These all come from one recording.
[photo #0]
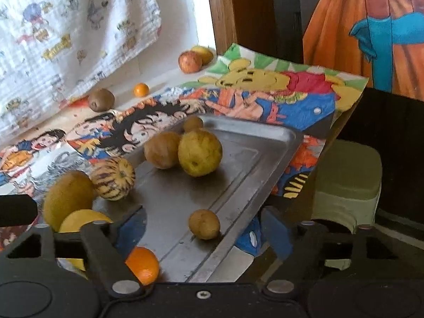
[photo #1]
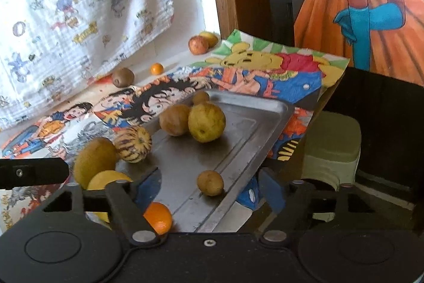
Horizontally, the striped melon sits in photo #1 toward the left.
